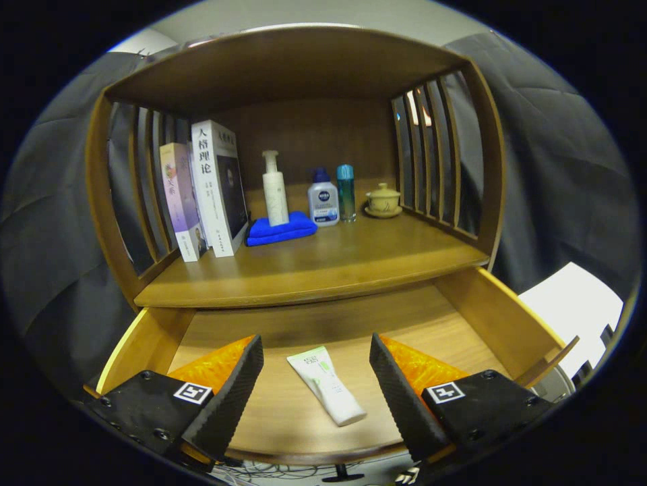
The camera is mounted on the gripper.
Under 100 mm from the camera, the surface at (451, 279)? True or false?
False
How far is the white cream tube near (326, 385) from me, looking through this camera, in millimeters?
~211 mm
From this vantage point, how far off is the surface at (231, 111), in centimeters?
~42.1 cm
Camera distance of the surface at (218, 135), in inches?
~12.2 in
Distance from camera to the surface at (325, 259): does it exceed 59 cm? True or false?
False
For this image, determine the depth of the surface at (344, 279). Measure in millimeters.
~261 mm
